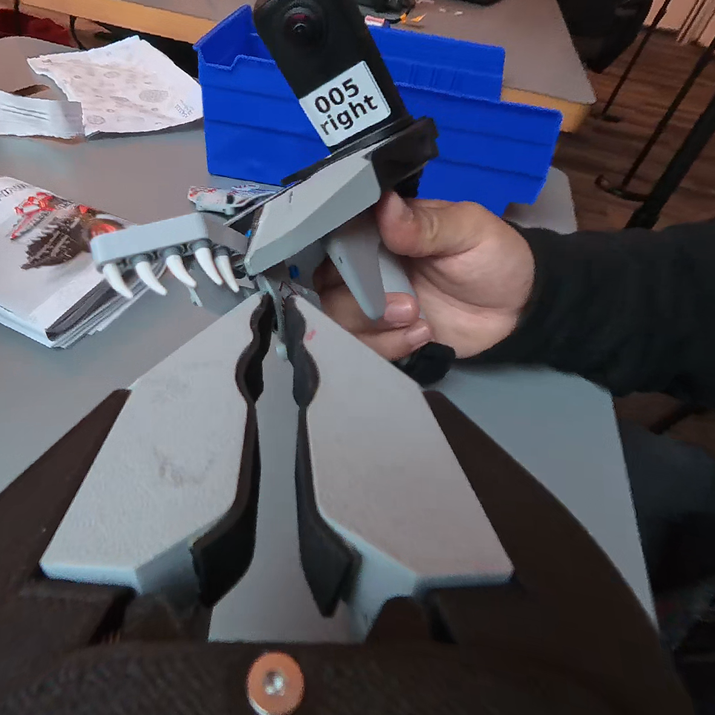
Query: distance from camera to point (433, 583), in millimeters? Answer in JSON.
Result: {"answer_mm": 66}
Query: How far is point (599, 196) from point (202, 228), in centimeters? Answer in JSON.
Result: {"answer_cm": 273.4}
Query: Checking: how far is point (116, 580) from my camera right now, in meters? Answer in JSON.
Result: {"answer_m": 0.060}
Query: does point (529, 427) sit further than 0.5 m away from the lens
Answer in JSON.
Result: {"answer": false}
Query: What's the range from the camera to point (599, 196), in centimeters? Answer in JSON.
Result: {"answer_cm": 250.0}
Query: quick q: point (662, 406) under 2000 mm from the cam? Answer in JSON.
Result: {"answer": true}
